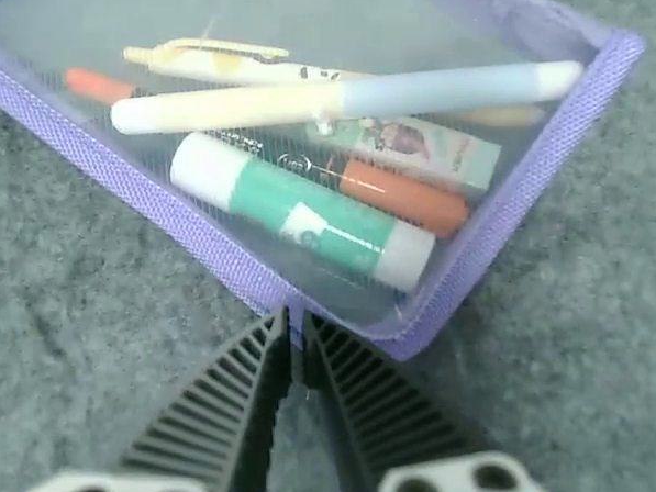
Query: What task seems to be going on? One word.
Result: Grasping
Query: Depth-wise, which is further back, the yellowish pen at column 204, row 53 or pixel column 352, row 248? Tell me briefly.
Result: Looks like the yellowish pen at column 204, row 53.
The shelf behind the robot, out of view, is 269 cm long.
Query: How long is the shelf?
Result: The shelf is 269 cm long.
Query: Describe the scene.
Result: A see-through pouch with purple edging lies on a mottled grey surface, with pens, a green and white tube and other stationery visible in it. Two dark ribbed gripper fingers reach in from the bottom, close to the pouch's corner.
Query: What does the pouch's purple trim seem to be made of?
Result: Woven fabric
